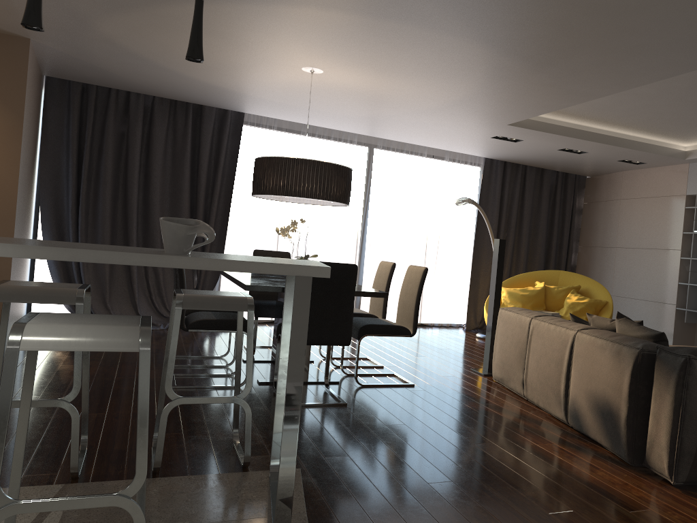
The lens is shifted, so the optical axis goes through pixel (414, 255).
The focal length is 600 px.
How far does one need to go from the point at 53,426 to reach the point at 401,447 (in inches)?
72.6

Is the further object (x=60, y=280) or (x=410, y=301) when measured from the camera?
(x=60, y=280)

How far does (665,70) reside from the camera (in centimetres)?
419

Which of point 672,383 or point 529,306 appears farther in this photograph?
point 529,306

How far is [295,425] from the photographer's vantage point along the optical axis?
219 cm

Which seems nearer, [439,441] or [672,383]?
[672,383]

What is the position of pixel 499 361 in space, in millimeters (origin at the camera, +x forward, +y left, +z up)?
(5094, -721, -899)

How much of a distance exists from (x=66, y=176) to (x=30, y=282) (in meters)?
4.38

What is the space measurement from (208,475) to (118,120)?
508cm

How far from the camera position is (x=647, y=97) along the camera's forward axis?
5.53m

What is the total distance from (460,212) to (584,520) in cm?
662

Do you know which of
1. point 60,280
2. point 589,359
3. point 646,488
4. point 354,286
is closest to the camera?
point 646,488

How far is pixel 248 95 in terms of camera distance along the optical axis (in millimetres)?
6043

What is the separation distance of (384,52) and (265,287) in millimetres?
1883

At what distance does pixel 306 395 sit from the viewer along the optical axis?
167 inches

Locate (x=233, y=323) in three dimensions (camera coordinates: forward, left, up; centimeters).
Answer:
(424, 128, -48)

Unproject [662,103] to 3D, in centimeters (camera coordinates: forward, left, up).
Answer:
(567, -235, 144)

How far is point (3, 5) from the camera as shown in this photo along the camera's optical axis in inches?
160

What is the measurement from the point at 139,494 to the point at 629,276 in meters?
7.46

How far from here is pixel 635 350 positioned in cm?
334

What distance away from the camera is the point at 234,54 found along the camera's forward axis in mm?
4697

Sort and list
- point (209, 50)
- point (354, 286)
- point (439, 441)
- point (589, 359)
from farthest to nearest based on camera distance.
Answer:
point (209, 50), point (354, 286), point (589, 359), point (439, 441)

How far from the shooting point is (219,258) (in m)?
2.11
